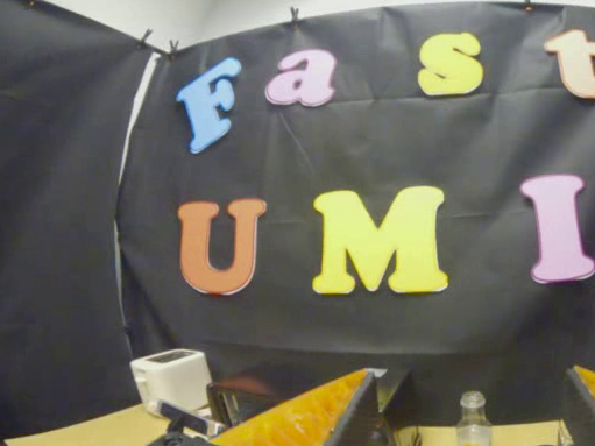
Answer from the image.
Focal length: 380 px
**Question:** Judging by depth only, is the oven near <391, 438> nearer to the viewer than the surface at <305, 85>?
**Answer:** yep

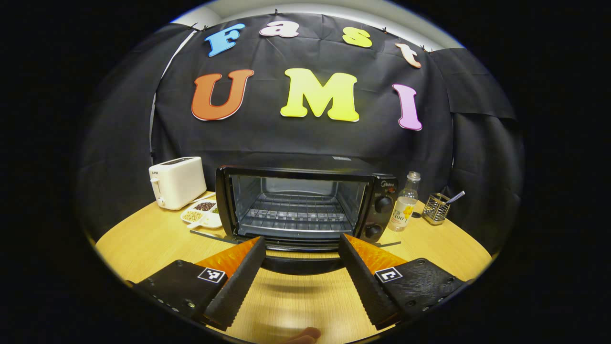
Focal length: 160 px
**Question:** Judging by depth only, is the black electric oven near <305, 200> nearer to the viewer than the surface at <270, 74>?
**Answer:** yep

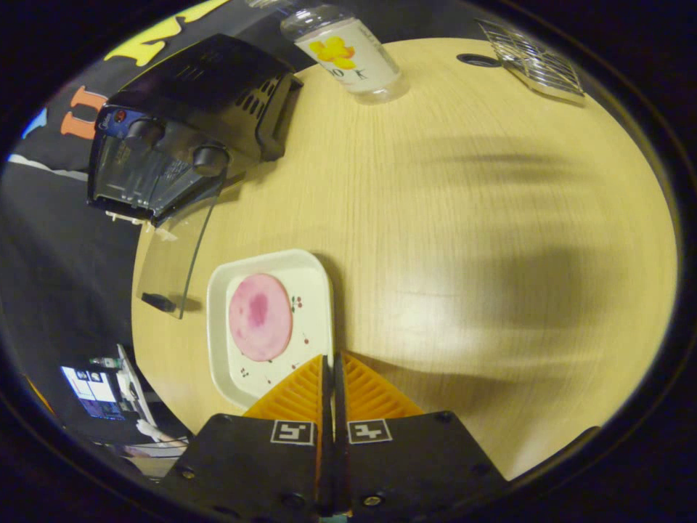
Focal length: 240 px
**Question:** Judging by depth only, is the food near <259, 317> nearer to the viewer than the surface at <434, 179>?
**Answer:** nope

